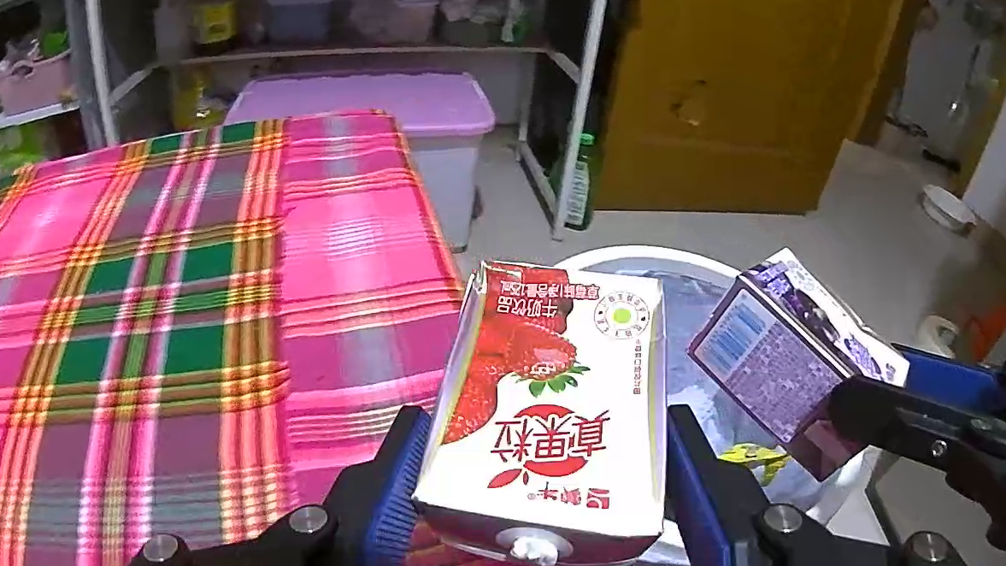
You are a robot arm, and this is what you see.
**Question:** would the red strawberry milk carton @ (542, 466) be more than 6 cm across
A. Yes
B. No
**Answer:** B

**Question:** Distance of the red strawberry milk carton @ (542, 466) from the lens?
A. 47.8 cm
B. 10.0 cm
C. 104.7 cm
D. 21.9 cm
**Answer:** B

